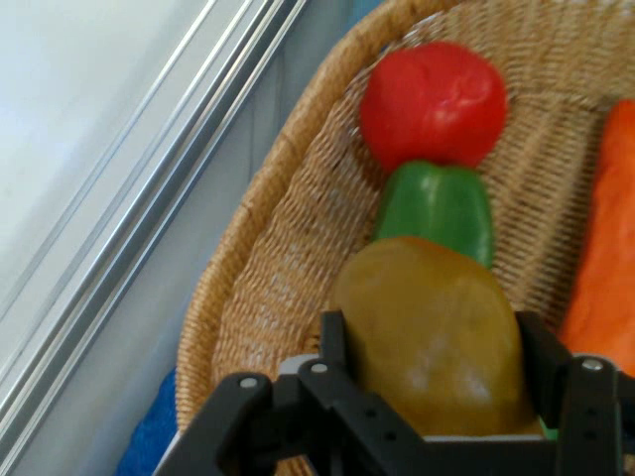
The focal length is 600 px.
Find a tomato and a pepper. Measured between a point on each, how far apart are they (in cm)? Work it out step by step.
Tomato: at (434, 104), depth ≈ 28.2 cm
Pepper: at (438, 207), depth ≈ 28.4 cm
Gap in the image plane ≈ 4.8 cm
Depth gap = 28.4 − 28.2 = 0.2 cm
Distance = √(gap in the image plane² + depth gap²) = √(4.8² + 0.2²) = 4.8 cm
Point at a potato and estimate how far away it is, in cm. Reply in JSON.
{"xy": [432, 337], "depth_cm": 15.2}
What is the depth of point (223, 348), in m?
0.316
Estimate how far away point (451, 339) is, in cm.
15.2
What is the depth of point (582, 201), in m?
0.326
